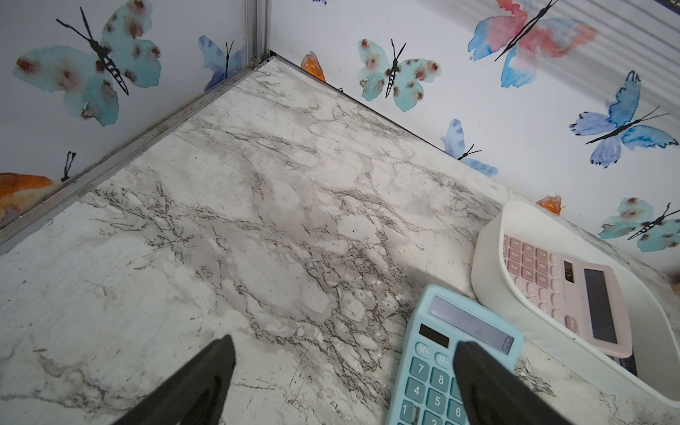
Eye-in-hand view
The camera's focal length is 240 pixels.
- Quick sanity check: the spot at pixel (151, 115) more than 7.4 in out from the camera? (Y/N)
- Y
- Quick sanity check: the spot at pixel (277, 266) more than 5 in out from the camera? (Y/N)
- Y
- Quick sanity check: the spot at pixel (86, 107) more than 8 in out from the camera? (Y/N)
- Y
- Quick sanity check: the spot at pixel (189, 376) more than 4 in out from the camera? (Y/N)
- N
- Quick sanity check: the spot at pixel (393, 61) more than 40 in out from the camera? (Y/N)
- N
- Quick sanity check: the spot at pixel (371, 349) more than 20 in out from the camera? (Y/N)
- N
